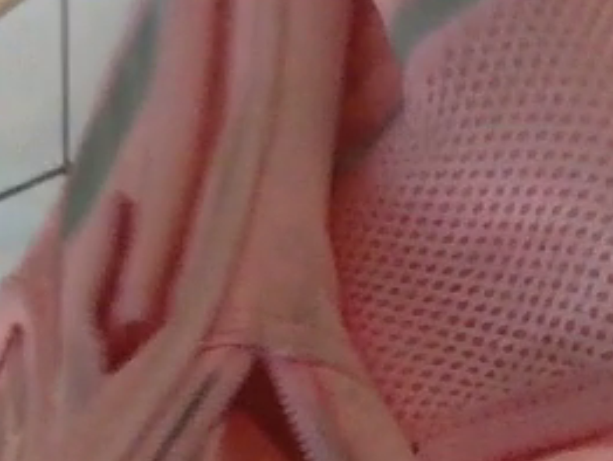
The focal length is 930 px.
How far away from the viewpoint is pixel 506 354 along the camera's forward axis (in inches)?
6.66

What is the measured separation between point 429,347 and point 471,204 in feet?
0.095

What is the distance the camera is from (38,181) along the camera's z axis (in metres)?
0.469

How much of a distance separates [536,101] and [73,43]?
324 millimetres

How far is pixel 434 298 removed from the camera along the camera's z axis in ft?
0.593

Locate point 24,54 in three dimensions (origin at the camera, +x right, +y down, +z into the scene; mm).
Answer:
(-141, -87, 490)

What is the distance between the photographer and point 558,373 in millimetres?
163

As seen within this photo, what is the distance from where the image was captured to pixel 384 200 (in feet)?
0.638

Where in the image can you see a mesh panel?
[569, 207]

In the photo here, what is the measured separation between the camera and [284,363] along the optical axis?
0.167 meters

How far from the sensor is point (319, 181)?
19.8cm

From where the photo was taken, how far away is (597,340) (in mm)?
160

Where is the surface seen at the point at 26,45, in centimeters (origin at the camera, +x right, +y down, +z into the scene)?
(-14.0, -9.2, 48.9)
